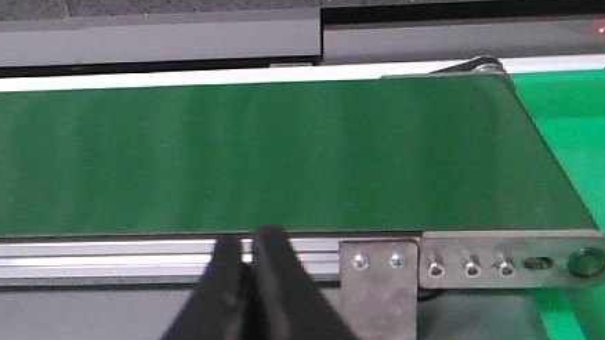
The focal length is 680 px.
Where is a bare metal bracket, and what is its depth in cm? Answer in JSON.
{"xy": [379, 268], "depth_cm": 29.7}
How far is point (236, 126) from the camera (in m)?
0.387
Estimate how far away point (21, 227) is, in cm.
31.8
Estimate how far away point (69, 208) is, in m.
0.329
